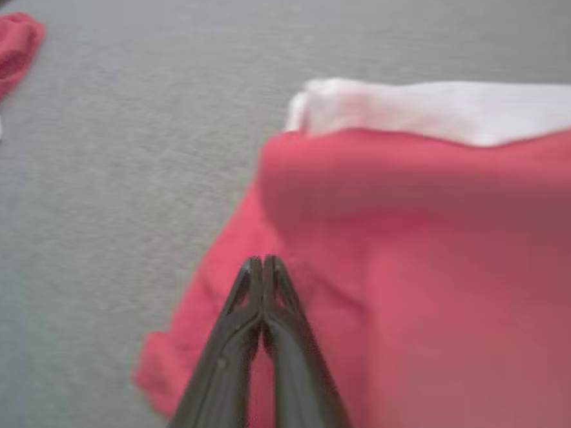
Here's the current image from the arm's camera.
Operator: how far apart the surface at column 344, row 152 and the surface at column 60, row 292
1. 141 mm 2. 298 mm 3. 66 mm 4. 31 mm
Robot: 1
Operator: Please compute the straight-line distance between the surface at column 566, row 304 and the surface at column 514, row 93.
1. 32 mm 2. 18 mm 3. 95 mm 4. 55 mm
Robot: 3
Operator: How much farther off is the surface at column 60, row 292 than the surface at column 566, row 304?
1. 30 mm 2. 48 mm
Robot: 1
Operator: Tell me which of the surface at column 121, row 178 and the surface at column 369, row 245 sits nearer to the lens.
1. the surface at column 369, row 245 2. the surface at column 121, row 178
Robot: 1
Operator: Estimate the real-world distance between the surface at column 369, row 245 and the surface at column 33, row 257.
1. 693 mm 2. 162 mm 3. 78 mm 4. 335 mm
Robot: 2
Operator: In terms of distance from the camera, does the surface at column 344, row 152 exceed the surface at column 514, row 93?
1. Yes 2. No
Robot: 2
